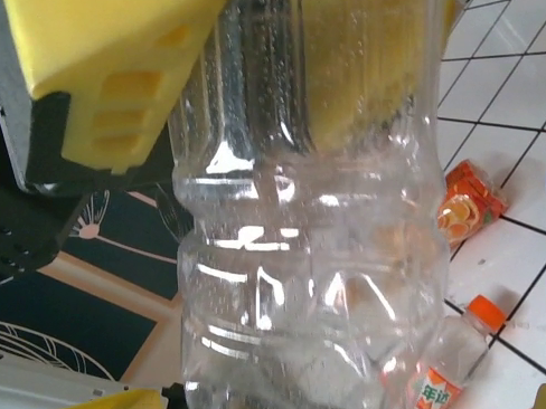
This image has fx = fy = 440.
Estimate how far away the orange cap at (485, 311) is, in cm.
35.9
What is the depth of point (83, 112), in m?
0.080
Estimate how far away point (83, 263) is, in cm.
66.6
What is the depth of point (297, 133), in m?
0.072
